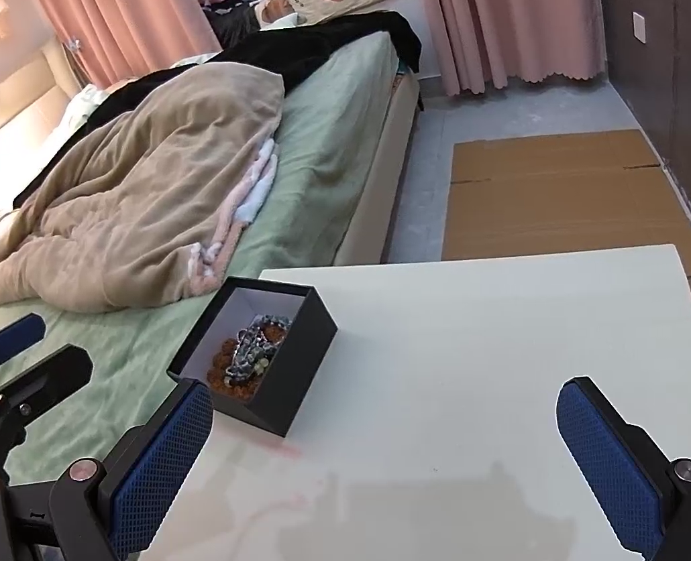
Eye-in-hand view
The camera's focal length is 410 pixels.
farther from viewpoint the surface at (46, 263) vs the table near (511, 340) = surface at (46, 263)
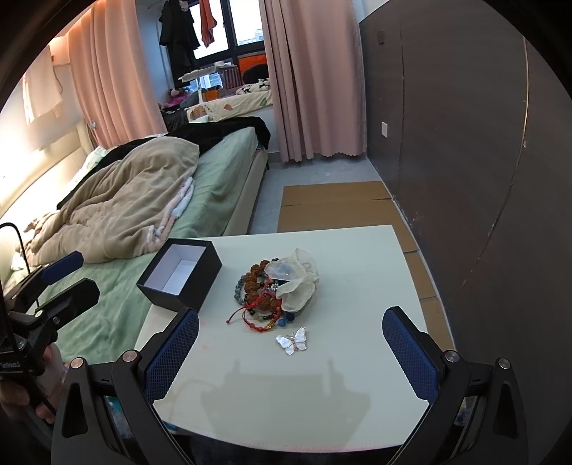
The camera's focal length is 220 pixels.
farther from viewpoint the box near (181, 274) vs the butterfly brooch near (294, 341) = box
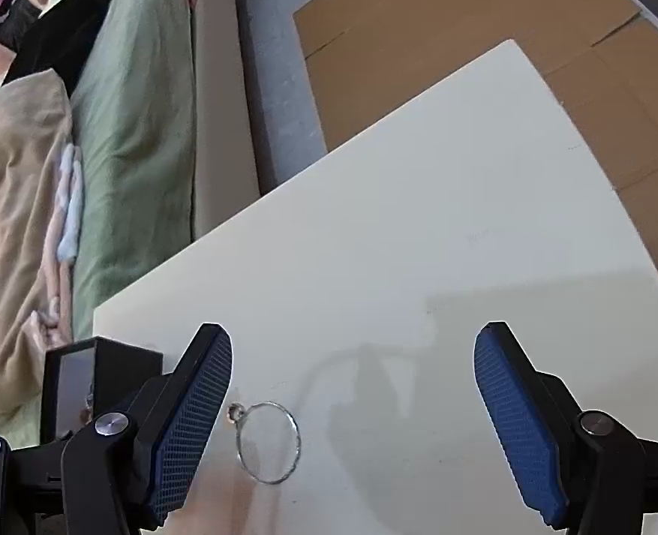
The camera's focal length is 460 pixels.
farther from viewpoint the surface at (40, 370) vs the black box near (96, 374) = surface at (40, 370)
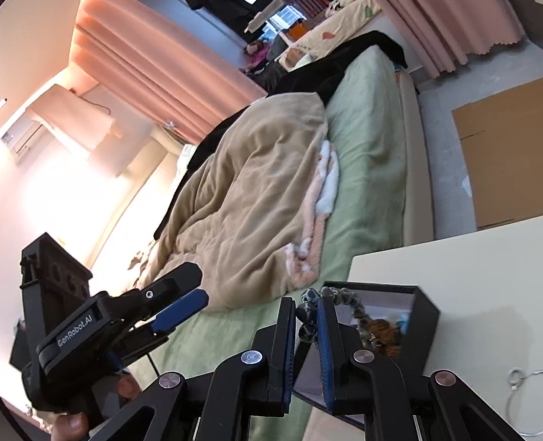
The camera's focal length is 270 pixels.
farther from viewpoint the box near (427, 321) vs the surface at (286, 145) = surface at (286, 145)
